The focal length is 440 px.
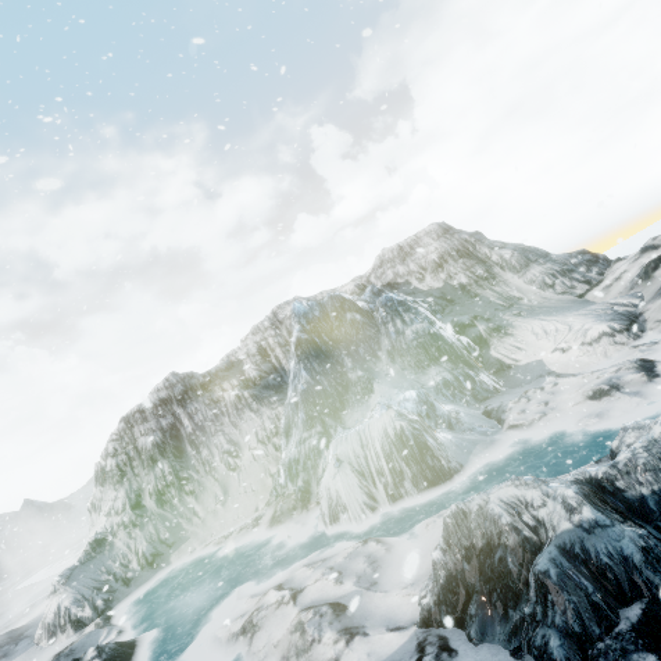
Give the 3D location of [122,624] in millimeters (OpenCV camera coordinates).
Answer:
(-4640, 6581, 8958)

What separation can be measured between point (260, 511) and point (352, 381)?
4.67m

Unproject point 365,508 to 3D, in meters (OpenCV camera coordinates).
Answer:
(0.66, 3.48, 8.38)

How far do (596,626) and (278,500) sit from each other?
8898 mm

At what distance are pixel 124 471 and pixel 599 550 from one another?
14.5 m

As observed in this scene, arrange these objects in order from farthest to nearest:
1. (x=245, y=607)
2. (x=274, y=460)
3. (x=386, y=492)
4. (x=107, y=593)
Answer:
1. (x=274, y=460)
2. (x=107, y=593)
3. (x=386, y=492)
4. (x=245, y=607)

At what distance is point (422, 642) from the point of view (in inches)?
167

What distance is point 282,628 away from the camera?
569 cm

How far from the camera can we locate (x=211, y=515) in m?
12.8

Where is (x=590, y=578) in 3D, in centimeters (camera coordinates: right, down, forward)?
(203, 196, 353)

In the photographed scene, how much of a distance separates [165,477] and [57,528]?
90.6 ft

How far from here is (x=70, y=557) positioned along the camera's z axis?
73.5 feet

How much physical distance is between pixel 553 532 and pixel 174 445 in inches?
531

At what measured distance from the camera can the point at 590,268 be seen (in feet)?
53.9

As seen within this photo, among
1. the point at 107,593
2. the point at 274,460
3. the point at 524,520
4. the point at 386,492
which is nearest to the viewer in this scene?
the point at 524,520

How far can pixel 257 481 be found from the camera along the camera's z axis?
13458mm

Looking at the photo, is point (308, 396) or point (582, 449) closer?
point (582, 449)

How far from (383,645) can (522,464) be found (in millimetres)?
4622

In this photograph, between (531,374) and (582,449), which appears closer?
(582,449)

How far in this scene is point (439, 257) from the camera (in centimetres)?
1801

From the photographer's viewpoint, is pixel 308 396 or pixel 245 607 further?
pixel 308 396

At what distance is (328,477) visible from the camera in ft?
30.5

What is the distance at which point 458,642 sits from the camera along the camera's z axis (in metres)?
4.01
